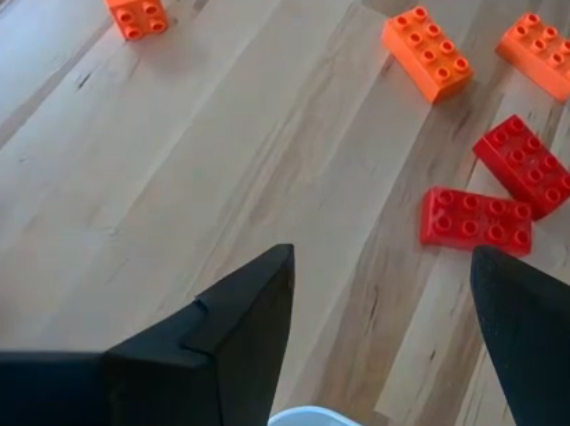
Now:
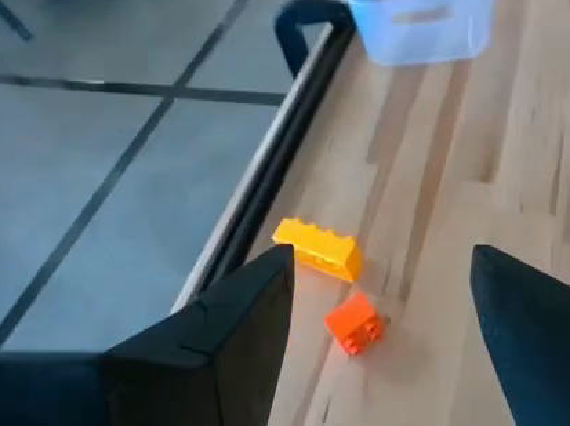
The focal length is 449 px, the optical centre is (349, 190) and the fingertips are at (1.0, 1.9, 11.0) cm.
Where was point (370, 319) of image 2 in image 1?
out of view
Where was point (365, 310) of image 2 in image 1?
out of view
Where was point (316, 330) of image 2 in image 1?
[98, 11]
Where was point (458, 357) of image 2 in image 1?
[229, 65]
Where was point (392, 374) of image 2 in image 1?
[164, 66]
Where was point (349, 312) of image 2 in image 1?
out of view
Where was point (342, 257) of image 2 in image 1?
out of view
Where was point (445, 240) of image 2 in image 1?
out of view
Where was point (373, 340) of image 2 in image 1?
[152, 30]
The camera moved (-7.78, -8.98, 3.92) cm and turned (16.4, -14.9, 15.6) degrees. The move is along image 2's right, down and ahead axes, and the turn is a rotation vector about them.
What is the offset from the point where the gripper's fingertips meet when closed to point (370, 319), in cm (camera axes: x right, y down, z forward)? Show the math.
Same point in image 1: out of view, so can't triangulate
Estimated depth ≈ 28.9 cm
Right of the camera = (x - centre x) * depth / focal length = (370 - 349) * 28.9 / 449 = 1.4 cm
Down from the camera = (y - centre y) * depth / focal length = (319 - 190) * 28.9 / 449 = 8.3 cm
Offset = (right, down, depth) - fingertips = (1.4, 8.3, 28.9) - (1.0, 1.9, 11.0) = (0.4, 6.4, 17.9) cm
Is that point where the fingertips would close? no
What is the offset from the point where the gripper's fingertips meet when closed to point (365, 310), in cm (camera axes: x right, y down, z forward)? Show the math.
Same point in image 1: out of view, so can't triangulate
Estimated depth ≈ 29.1 cm
Right of the camera = (x - centre x) * depth / focal length = (365 - 349) * 29.1 / 449 = 1.0 cm
Down from the camera = (y - centre y) * depth / focal length = (310 - 190) * 29.1 / 449 = 7.8 cm
Offset = (right, down, depth) - fingertips = (1.0, 7.8, 29.1) - (1.0, 1.9, 11.0) = (0.0, 5.9, 18.1) cm
Is that point where the fingertips would close? no
